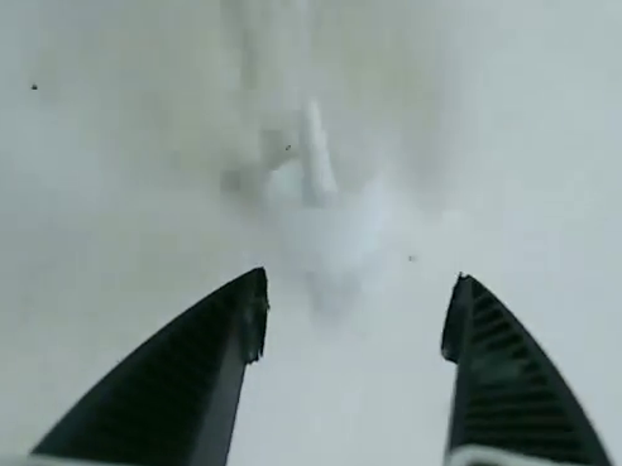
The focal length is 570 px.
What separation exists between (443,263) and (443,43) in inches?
2.30

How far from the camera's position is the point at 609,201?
152 millimetres

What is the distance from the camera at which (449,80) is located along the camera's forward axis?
0.454ft

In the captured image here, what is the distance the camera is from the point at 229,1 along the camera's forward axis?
0.131 meters

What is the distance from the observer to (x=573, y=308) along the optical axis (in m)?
0.165

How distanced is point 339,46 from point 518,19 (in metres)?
0.042

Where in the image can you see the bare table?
(49,181)

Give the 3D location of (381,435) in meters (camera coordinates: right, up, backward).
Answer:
(0.022, -0.063, -0.177)

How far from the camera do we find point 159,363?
104 millimetres

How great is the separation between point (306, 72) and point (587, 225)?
8.6 cm

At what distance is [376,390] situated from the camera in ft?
0.560

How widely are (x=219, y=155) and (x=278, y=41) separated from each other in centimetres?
3.2

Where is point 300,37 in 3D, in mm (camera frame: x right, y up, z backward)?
(-3, 46, -134)

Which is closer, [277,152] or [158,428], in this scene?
[158,428]

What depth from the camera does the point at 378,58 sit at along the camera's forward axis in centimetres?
13.6

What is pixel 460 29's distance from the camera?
13.4 centimetres

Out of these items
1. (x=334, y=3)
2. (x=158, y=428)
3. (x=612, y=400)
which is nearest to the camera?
(x=158, y=428)
